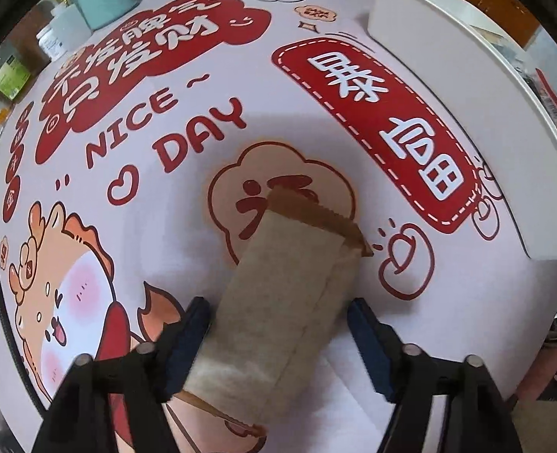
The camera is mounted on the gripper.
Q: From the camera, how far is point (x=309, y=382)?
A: 4.3 in
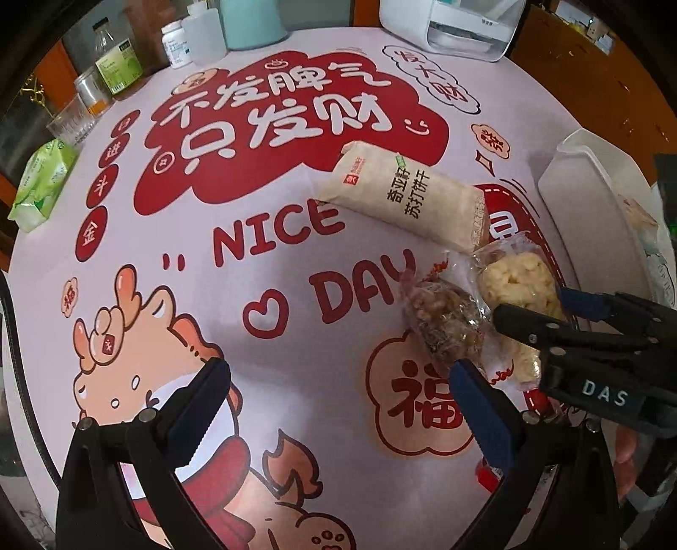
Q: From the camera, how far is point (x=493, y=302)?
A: 5.5 in
